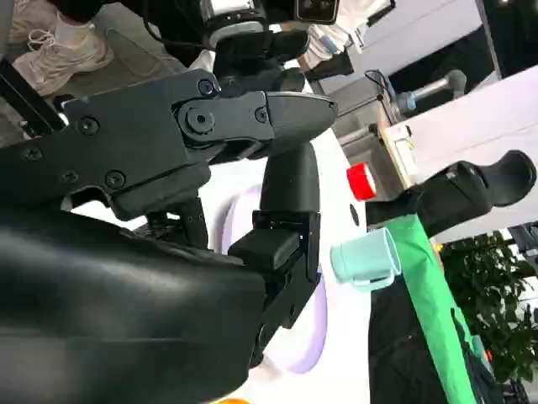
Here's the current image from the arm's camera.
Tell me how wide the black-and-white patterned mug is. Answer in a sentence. I can't spot any black-and-white patterned mug.
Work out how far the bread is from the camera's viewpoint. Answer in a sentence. I can't see the bread here.
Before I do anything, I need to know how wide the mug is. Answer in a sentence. The real width of the mug is roughly 111 mm.
